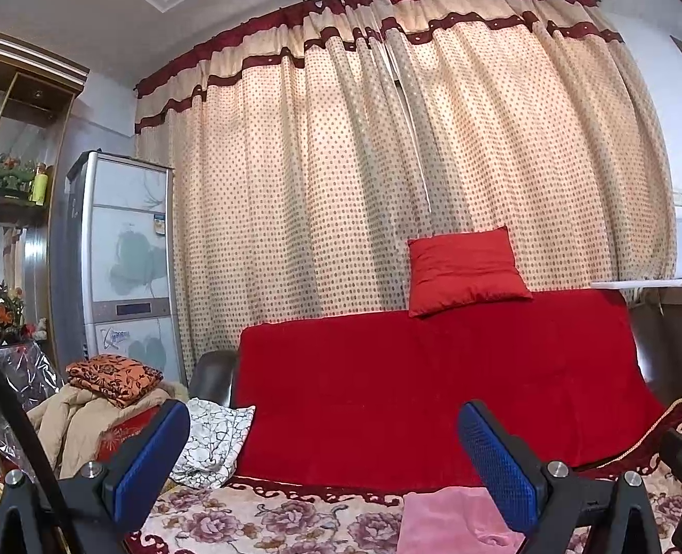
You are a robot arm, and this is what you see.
Q1. I need to know which is nearer the camera, the surface at (x=260, y=454) or the surface at (x=356, y=203).
A1. the surface at (x=260, y=454)

Q2. From where the camera stands, is the surface at (x=494, y=71) or the surface at (x=163, y=96) closer?
A2. the surface at (x=494, y=71)

Q3. Let me know the depth of the surface at (x=224, y=126).
A3. 1.42 metres

Q4. Tell me which of the surface at (x=150, y=104) and the surface at (x=320, y=86) is more distant from the lens.
A4. the surface at (x=150, y=104)

Q5. Calculate the distance from the surface at (x=163, y=96) to the surface at (x=150, y=104).
A5. 0.12 metres

Q6. What distance is there between the surface at (x=494, y=71) and the surface at (x=260, y=454)?
A6. 1.76 metres

